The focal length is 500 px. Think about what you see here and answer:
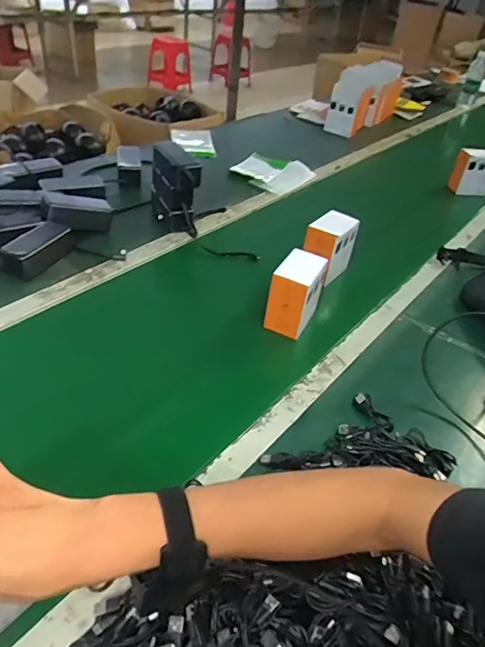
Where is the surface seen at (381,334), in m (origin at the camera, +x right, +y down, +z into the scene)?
(0.240, 0.019, 0.862)

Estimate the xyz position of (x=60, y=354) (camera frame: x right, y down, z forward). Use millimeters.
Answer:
(-383, 65, 1054)

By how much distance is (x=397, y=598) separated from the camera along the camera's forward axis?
457 mm

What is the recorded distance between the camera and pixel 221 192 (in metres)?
1.431

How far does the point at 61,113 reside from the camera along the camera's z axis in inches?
88.50

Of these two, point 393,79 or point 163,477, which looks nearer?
point 163,477

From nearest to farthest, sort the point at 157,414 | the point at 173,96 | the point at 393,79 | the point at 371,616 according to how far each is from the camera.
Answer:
the point at 371,616
the point at 157,414
the point at 393,79
the point at 173,96

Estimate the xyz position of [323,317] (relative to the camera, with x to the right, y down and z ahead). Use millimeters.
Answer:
(162, -13, 996)

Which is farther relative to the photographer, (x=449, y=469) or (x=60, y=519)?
(x=449, y=469)

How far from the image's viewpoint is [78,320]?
103.5 centimetres

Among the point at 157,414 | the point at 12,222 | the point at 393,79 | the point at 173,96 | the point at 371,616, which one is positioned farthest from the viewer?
the point at 173,96

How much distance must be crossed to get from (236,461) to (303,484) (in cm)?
22.8

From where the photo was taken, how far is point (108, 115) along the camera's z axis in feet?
7.106

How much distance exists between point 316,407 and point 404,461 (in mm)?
141

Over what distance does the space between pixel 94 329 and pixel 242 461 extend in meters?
0.535

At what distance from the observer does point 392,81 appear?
174.0 centimetres

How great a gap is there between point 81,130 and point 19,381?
4.883ft

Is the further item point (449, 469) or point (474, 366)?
point (474, 366)

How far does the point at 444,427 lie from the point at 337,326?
0.365 metres

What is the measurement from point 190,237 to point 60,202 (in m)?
0.257

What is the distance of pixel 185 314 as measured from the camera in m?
1.022

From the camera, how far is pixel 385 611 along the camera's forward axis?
442 millimetres

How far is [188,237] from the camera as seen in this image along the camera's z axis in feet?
3.354
